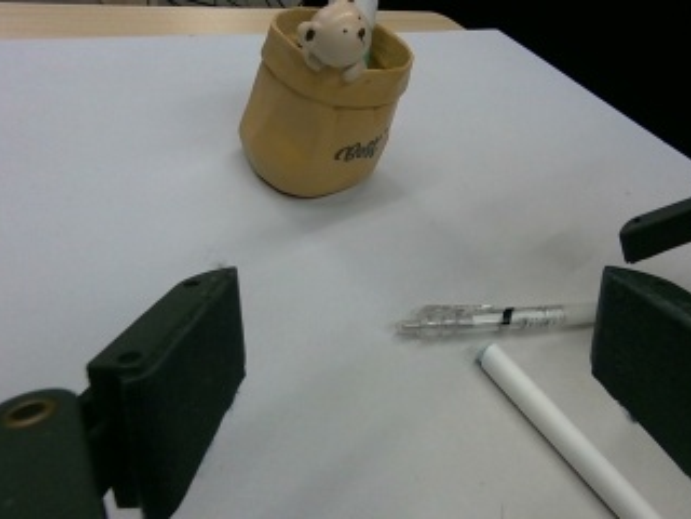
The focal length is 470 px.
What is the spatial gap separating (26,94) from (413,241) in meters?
0.231

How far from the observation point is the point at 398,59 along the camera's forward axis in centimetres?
25.7

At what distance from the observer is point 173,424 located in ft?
0.234

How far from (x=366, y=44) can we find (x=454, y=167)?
0.149 metres

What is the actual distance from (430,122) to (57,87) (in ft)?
0.821

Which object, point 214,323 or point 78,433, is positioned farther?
point 214,323

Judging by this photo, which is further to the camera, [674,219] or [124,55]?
[124,55]

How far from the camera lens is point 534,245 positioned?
0.955 feet

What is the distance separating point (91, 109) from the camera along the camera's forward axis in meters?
0.279

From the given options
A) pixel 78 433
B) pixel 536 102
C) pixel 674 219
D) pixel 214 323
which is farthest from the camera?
pixel 536 102

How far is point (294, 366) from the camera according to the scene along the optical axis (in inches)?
7.68

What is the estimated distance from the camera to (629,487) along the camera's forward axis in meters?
0.178

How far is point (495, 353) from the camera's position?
8.24 inches

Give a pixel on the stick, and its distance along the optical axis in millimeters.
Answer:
[562, 431], 190 millimeters

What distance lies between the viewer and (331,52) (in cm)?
20.1

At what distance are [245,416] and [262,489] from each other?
2.7cm

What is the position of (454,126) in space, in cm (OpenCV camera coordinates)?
(8.9, -10.8, 37.6)

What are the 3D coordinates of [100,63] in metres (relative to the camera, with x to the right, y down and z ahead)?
(-0.157, -0.126, 0.313)

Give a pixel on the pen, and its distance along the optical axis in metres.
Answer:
(486,318), 0.230 metres
